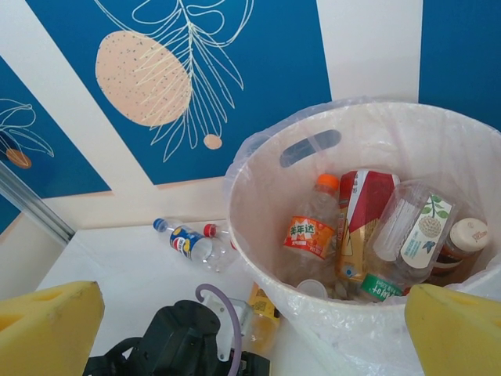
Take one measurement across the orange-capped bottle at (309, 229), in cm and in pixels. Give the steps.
Actual size ~ 6.0 cm
Edges: (288, 228), (334, 232)
Size in the image = sqrt((334 - 288)**2 + (232 - 228)**2) = 46 px
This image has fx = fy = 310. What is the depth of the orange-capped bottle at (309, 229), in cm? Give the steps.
Depth = focal length * actual size / size in the image = 310 * 6.0 / 46 = 40.4 cm
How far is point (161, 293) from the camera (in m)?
0.64
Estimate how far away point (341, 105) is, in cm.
38.1
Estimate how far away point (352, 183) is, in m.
0.39
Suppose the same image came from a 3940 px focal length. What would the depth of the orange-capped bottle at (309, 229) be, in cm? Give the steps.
Depth = focal length * actual size / size in the image = 3940 * 6.0 / 46 = 513.9 cm
